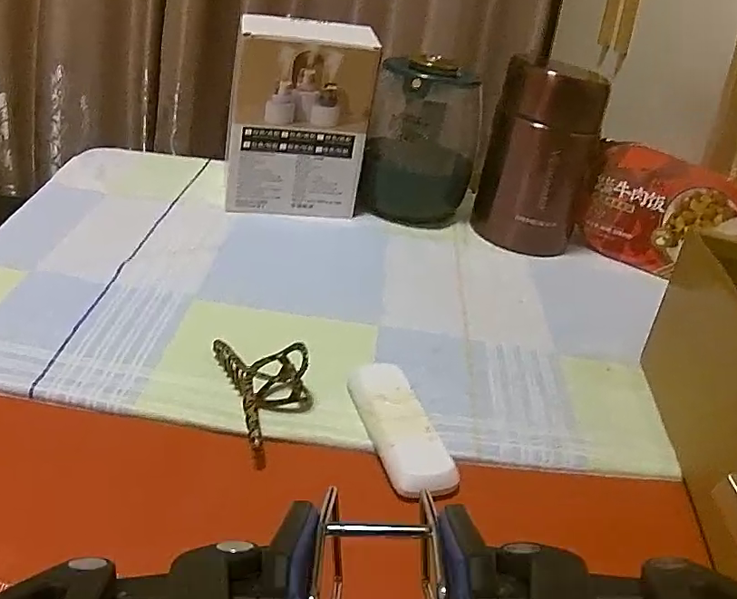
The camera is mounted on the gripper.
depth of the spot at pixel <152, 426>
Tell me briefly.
Roughly 39.7 centimeters from the viewpoint.
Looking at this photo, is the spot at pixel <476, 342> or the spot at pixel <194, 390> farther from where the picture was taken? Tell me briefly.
The farther one is the spot at pixel <476, 342>.
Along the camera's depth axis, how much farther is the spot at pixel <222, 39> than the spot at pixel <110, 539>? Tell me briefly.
The spot at pixel <222, 39> sits 111.7 centimeters further back.
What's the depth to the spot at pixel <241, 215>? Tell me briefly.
Maybe 66.5 centimeters.
